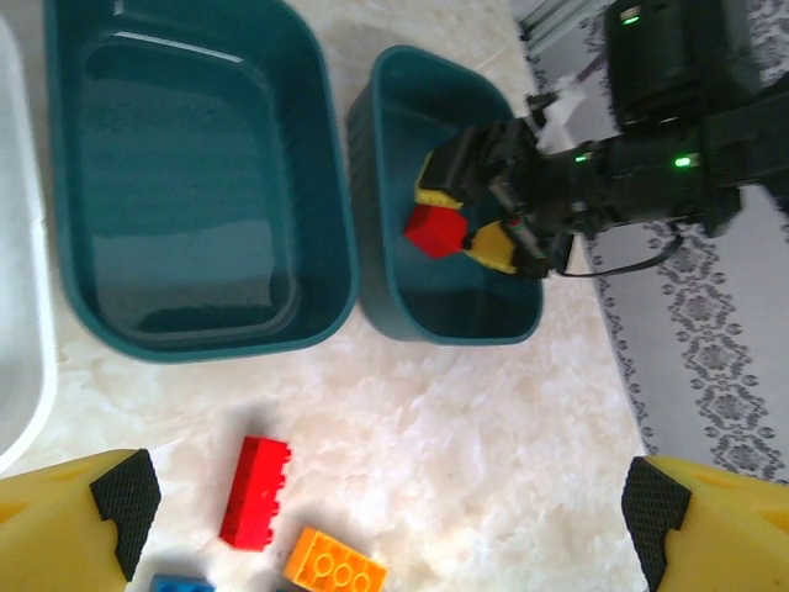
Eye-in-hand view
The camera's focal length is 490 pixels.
Query: Report the distance the white rounded plastic tub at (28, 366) lies ahead of the fingertips along the gripper's heading. (Unit: meters) A rough figure will do. Tell me briefly.
Result: Roughly 0.12 m.
Query: How far do the fingertips need to slide left or right to match up with the white rounded plastic tub? (Unit: meters) A rough figure will do. Answer in a sentence.
Result: I'd say 0.17 m left.
